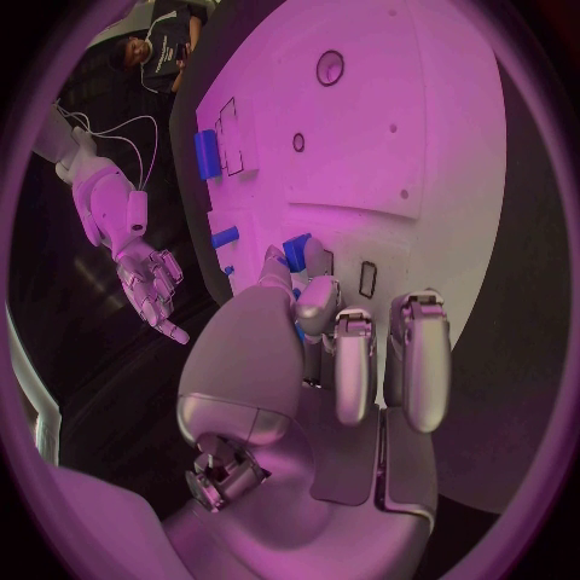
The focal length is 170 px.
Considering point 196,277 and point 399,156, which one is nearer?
point 399,156

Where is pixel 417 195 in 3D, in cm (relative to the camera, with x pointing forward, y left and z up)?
(7.0, -6.9, 4.2)

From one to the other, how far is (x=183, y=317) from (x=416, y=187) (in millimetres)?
1333

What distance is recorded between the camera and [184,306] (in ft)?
3.78

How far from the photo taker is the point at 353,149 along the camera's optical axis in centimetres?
8.4

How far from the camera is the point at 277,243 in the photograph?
18.7 centimetres

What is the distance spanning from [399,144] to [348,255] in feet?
0.23

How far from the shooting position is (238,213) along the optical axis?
0.676ft

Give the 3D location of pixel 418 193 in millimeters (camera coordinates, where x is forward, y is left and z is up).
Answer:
(69, -69, 43)

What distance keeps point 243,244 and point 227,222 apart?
0.144 feet

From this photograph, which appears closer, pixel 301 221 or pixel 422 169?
pixel 422 169

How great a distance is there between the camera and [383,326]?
12.0 centimetres

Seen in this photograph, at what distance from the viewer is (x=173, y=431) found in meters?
0.52

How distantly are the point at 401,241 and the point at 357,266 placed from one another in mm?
36

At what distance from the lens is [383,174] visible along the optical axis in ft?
0.26

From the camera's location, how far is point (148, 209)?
2.513 ft

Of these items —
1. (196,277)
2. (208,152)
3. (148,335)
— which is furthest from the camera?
(196,277)

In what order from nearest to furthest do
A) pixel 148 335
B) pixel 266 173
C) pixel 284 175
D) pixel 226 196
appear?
1. pixel 284 175
2. pixel 266 173
3. pixel 226 196
4. pixel 148 335

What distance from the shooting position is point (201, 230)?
0.42m

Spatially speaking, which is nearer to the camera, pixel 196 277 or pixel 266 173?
pixel 266 173

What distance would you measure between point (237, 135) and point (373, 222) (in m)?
0.15

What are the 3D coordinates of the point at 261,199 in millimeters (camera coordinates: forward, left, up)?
(177, 35, 83)

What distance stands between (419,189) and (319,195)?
70 mm
